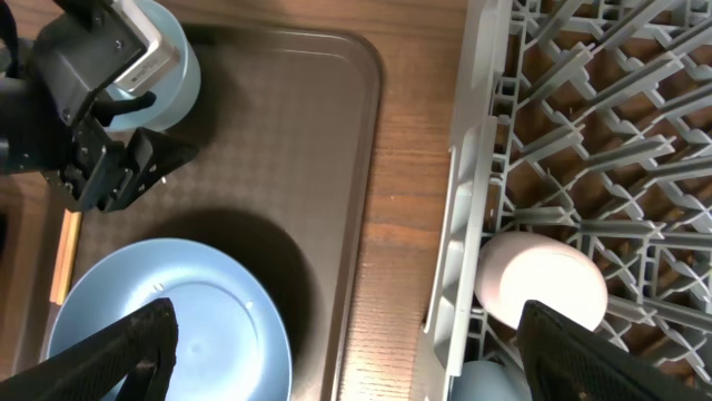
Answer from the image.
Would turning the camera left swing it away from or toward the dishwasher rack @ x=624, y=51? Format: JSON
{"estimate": "away from"}
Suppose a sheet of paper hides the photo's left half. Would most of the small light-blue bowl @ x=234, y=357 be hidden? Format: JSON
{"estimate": "yes"}
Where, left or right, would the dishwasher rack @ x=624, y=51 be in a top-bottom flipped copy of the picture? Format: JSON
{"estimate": "right"}
